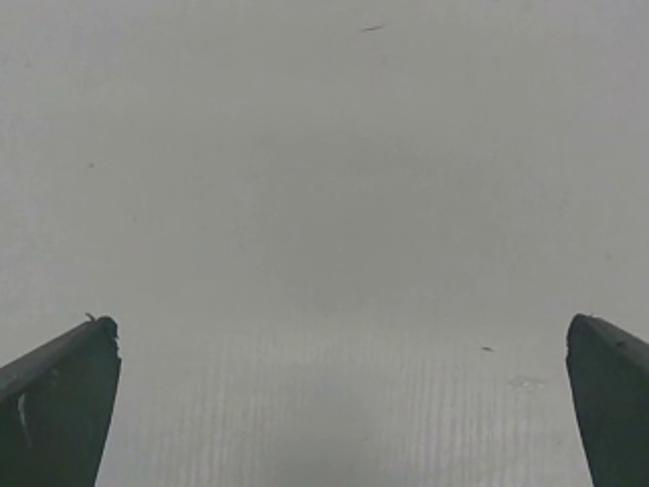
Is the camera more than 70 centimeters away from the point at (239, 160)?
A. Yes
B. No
B
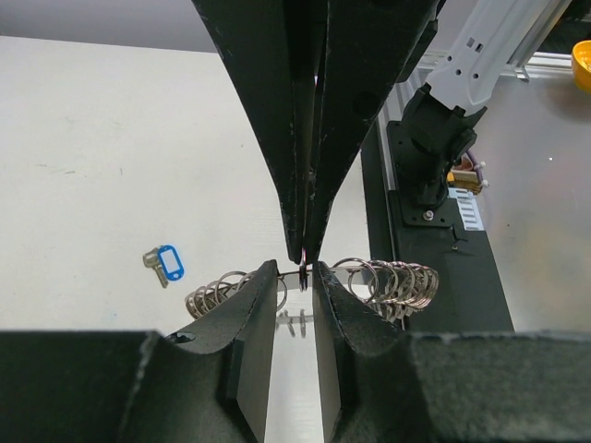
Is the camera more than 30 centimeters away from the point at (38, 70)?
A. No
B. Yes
B
